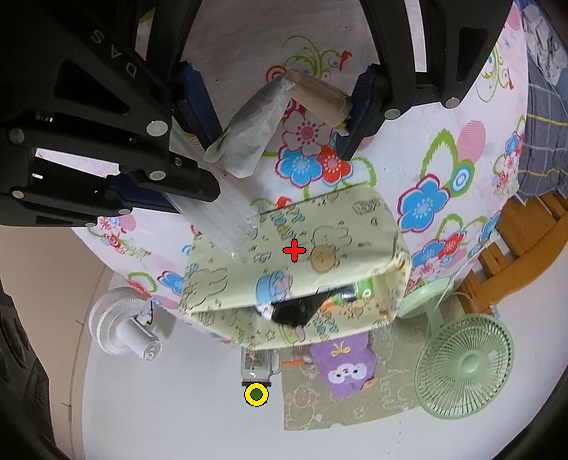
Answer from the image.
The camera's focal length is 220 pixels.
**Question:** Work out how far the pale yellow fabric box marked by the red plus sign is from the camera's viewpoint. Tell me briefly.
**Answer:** That's 16.2 cm.

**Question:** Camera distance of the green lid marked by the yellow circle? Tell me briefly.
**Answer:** Maybe 36.8 cm.

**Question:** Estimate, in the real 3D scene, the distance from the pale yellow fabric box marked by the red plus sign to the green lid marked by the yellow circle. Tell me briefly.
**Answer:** Just about 44.6 cm.

